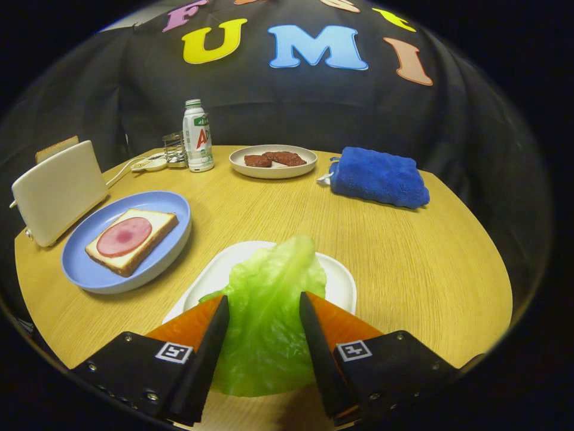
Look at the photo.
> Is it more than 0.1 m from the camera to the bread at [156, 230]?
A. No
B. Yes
B.
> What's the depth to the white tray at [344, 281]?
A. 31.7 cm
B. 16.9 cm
B.
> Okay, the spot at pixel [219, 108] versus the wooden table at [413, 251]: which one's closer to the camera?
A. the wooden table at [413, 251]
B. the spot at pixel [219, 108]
A.
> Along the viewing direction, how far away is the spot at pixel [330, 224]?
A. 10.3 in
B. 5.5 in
A.
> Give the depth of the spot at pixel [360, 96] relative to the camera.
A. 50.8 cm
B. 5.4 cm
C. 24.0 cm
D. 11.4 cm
A.
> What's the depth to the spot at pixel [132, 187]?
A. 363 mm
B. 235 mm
A.
